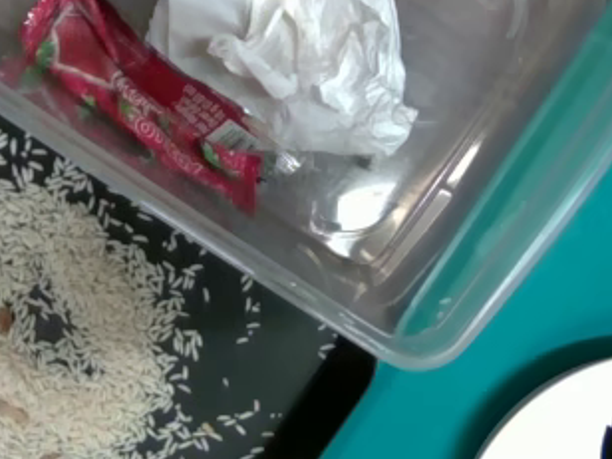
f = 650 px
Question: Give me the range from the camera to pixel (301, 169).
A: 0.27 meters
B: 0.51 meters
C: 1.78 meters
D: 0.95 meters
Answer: A: 0.27 meters

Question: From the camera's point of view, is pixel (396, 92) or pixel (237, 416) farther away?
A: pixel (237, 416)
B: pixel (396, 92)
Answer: A: pixel (237, 416)

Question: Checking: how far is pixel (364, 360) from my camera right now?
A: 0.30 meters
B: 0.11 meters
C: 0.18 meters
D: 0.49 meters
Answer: A: 0.30 meters

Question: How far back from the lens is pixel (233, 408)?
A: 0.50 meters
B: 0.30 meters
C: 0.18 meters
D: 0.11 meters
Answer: B: 0.30 meters

